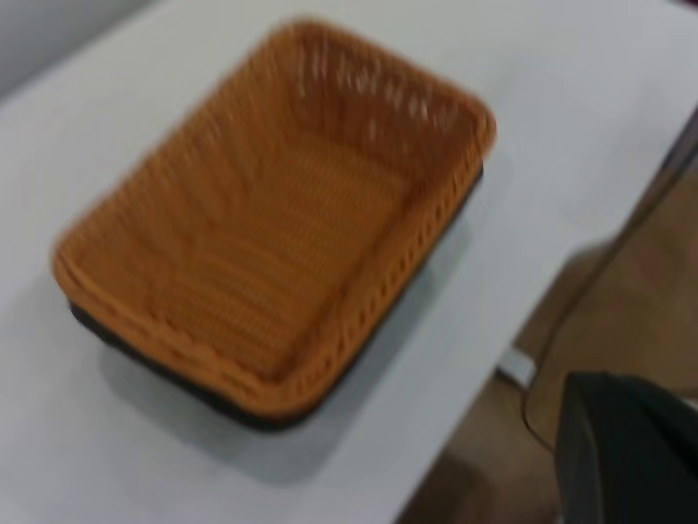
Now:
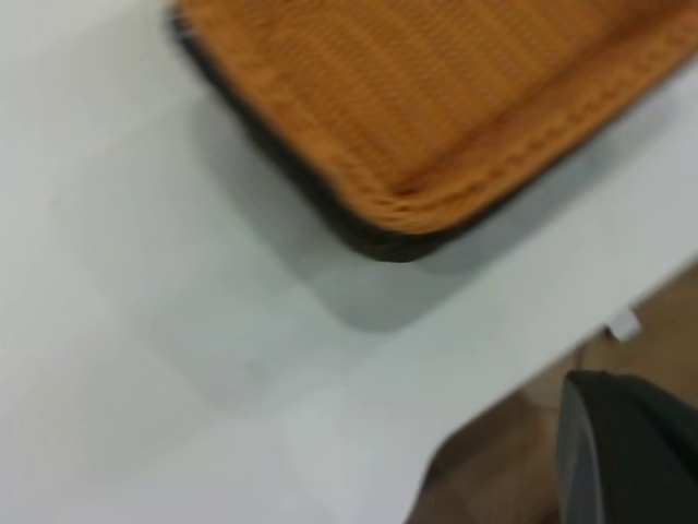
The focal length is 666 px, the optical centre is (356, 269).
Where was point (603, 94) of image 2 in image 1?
[395, 268]
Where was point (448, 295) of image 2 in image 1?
[349, 432]
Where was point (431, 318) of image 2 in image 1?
[341, 455]
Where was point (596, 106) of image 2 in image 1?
[392, 279]
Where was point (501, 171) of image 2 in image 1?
[344, 347]
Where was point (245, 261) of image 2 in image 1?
[181, 464]
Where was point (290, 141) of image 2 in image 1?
[189, 378]
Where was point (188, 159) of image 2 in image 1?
[108, 397]
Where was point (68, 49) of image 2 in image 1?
out of view
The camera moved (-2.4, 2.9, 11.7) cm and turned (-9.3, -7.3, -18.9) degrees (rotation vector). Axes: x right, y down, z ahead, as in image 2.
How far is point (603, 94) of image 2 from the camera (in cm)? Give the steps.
In image 1: (395, 268)
Lens distortion: small
With the camera's turn undone = (395, 268) rotated by (9.3, 7.3, 18.9) degrees = (497, 187)
Parallax in x = 497 − 603 = -106 px
Pixels from centre = 497 − 356 = 141 px
Depth = (focal length × move right − pixels from centre × move ahead) ÷ parallax = (666 × (-2.4) − 141 × 11.7) ÷ (-106) = (-1598.4 − 1649.7) ÷ (-106) = -3248.1 ÷ (-106) = 30.6 cm
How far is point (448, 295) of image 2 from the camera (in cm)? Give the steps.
In image 1: (349, 432)
Lens distortion: small
With the camera's turn undone = (349, 432) rotated by (9.3, 7.3, 18.9) degrees = (398, 326)
Parallax in x = 398 − 448 = -50 px
Pixels from centre = 398 − 356 = 42 px
Depth = (focal length × move right − pixels from centre × move ahead) ÷ parallax = (666 × (-2.4) − 42 × 11.7) ÷ (-50) = (-1598.4 − 491.4) ÷ (-50) = -2089.8 ÷ (-50) = 41.8 cm
